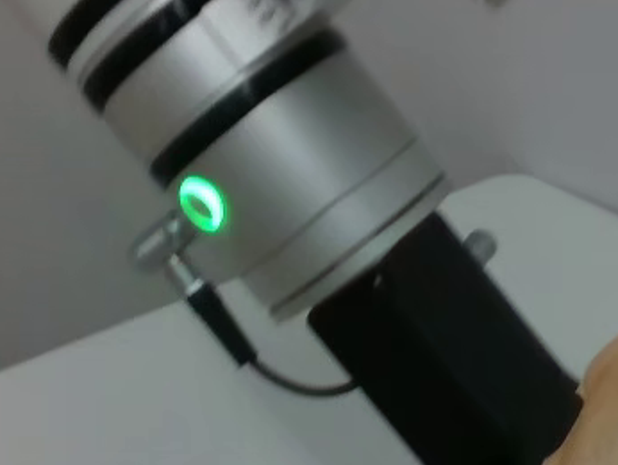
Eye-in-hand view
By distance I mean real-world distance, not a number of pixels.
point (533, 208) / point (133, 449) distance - 30cm
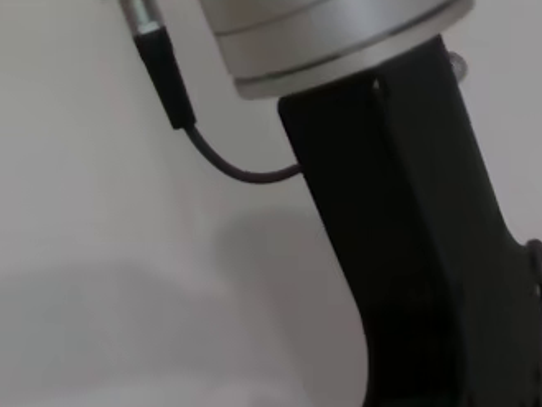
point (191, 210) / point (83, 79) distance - 9cm
